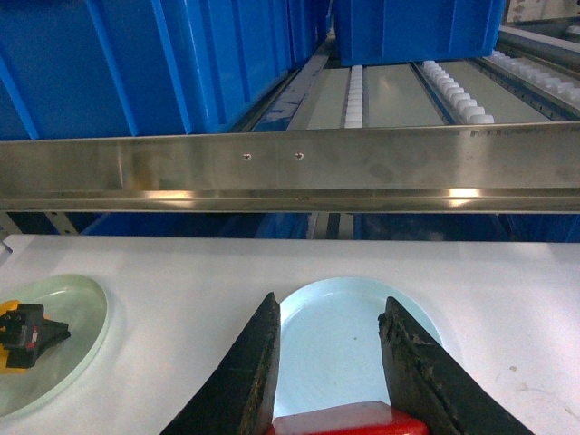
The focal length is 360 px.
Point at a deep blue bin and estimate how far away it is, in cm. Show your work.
Location: (379, 32)
Endpoints: (336, 33), (497, 33)
Span in pixels = 497 − 336 = 161 px
Real span ≈ 33.2 cm
Distance = focal length × real span / span in pixels = 360 × 33.2 / 161 = 74.2 cm
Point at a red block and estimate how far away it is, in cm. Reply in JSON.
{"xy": [365, 411], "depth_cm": 8.2}
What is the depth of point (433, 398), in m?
0.07
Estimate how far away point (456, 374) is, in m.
0.07
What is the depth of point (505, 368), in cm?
34.1
